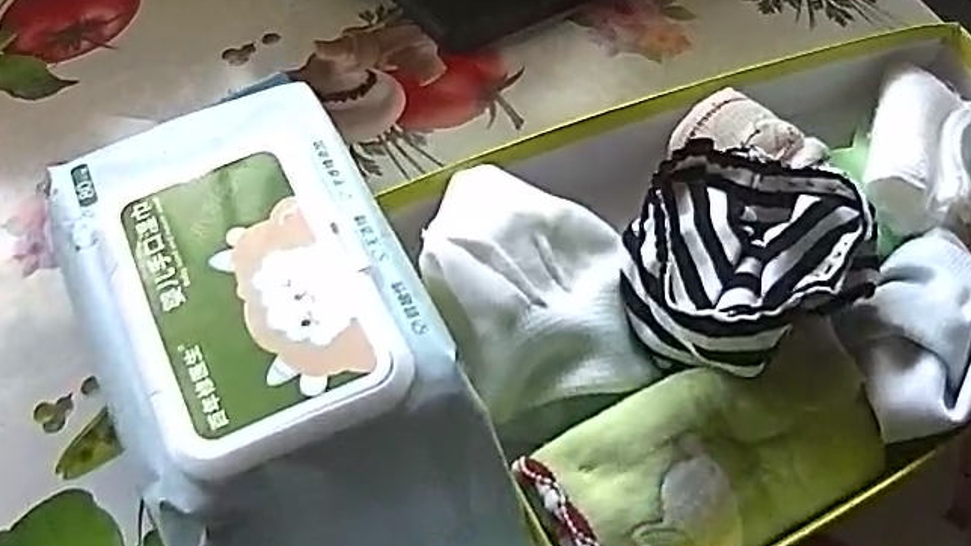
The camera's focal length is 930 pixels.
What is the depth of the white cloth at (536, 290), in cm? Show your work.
Actual size ≈ 8.4 cm
Edge pixels: (478, 166), (593, 412)
Size in the image = √((593 − 478)² + (412 − 166)²) = 272 px
Depth = focal length × actual size / size in the image = 930 × 8.4 / 272 = 28.7 cm
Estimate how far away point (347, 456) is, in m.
0.222
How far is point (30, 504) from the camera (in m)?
0.264
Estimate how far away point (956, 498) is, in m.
0.297
